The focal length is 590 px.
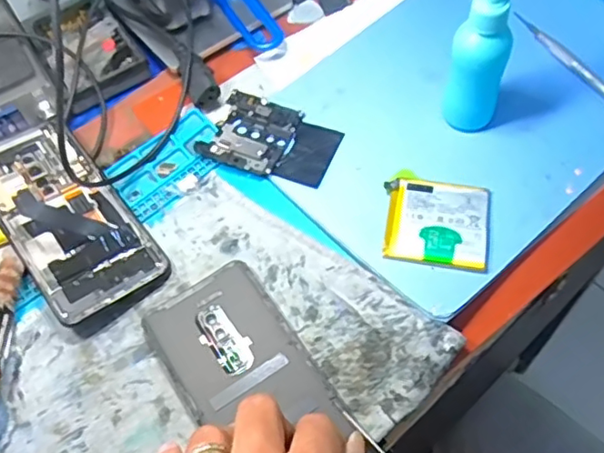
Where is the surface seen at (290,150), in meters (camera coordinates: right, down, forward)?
(-0.008, -0.053, 0.411)

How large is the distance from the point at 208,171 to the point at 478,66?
0.621 feet

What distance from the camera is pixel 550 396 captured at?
1.213 meters

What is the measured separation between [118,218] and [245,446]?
19.5 cm

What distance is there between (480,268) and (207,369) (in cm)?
17.1

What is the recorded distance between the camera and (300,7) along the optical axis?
49.7 cm

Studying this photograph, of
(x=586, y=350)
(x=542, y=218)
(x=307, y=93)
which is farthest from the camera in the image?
(x=586, y=350)

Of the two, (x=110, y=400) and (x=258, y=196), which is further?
(x=258, y=196)

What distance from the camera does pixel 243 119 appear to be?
426 millimetres

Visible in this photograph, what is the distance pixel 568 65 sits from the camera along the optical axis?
0.428 meters

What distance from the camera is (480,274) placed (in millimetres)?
350

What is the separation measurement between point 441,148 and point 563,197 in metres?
0.084

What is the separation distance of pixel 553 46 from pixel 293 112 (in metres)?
0.200

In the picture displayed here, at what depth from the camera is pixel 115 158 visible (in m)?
0.429

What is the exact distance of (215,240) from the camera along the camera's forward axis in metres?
0.385

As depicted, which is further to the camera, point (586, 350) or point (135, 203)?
point (586, 350)

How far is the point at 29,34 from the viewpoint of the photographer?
47.0cm

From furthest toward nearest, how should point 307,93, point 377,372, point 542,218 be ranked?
point 307,93 → point 542,218 → point 377,372

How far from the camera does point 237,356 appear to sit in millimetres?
341

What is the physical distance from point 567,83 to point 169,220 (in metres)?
0.299

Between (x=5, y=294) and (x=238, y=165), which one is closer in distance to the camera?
(x=5, y=294)

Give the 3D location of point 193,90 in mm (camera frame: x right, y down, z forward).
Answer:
(-80, -100, 431)

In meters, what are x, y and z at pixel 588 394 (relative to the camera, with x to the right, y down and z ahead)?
(0.585, 0.342, 1.198)
